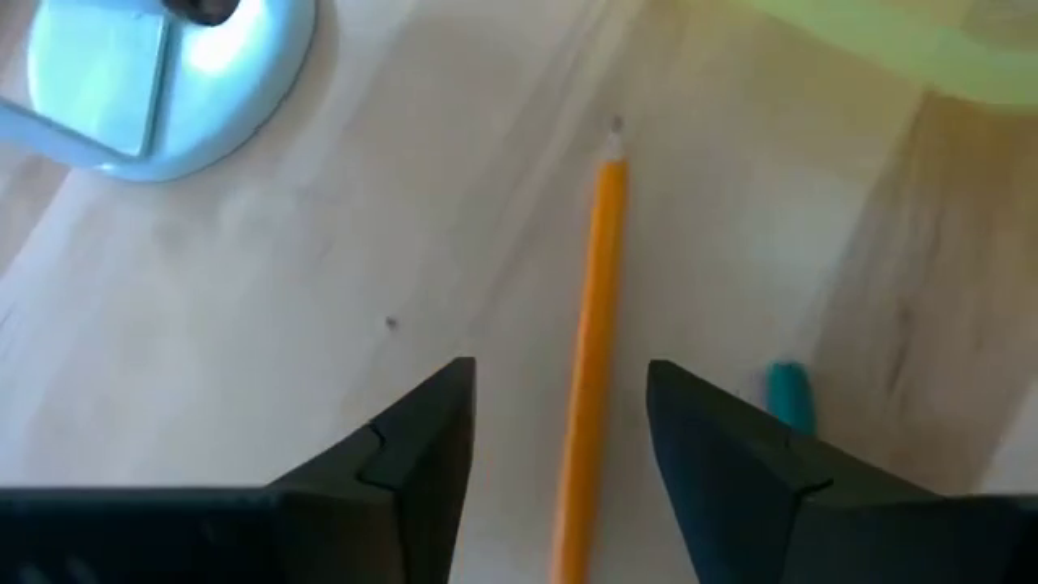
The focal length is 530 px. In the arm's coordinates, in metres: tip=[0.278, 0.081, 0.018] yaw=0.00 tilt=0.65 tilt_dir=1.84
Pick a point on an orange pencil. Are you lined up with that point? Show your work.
Orange pencil: at (592, 292)
Spot straight below the gripper: (579, 395)
Offset right in the picture ≈ 0.004 m
Offset up in the picture ≈ 0.024 m
Picture right, in the arm's axes = (cos(yaw), sin(yaw)) = (cos(0.00), sin(0.00)) = (1.000, 0.000)
Picture up, in the arm's axes = (-sin(yaw), cos(yaw)) = (0.000, 1.000)
Move = offset right × picture right + offset up × picture up = 0.004 × (1.000, 0.000) + 0.024 × (0.000, 1.000) = (0.004, 0.024) m
New position = tip + move = (0.278, 0.081) + (0.004, 0.024) = (0.282, 0.105) m
Distance to move = √(0.004² + 0.024²) = 0.024 m
Lined up (within 0.02 m)? 0.024 ≥ 0.02, so no
